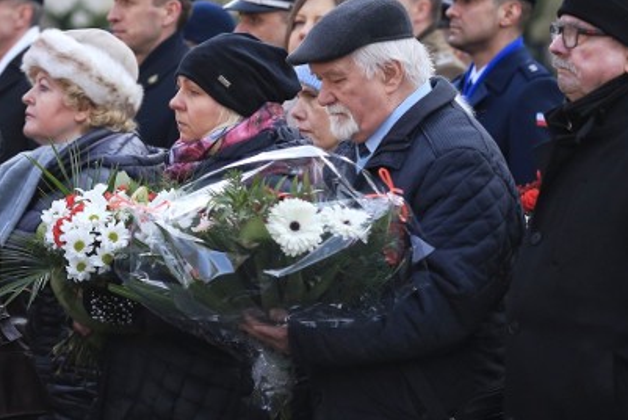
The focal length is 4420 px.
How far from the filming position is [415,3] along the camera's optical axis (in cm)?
1732

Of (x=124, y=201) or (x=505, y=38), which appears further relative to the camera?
(x=505, y=38)

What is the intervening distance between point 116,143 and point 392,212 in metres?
2.41

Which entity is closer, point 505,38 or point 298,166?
point 298,166

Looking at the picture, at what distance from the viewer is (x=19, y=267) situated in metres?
11.9

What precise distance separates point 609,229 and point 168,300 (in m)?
1.49

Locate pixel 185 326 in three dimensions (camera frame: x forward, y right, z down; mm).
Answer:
(11236, -327, 297)

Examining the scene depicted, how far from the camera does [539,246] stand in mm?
10240

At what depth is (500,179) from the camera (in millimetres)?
11190

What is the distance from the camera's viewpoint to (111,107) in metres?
13.3

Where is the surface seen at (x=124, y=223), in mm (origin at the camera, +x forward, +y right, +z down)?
(11290, -484, 34)

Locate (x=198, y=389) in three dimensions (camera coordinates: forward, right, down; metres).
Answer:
(11.81, -0.31, 0.48)

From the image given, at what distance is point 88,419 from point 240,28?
15.6 ft

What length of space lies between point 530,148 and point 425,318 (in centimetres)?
425

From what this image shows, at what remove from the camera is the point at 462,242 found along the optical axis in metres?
10.9

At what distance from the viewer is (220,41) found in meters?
12.4

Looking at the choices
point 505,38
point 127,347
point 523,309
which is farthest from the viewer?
point 505,38

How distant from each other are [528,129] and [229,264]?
4.34m

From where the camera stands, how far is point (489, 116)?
15.2m

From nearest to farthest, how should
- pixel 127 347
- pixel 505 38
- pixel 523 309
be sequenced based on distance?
pixel 523 309 < pixel 127 347 < pixel 505 38

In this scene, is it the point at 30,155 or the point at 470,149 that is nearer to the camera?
the point at 470,149

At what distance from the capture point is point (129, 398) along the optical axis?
1194 centimetres

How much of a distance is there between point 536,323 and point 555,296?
119mm
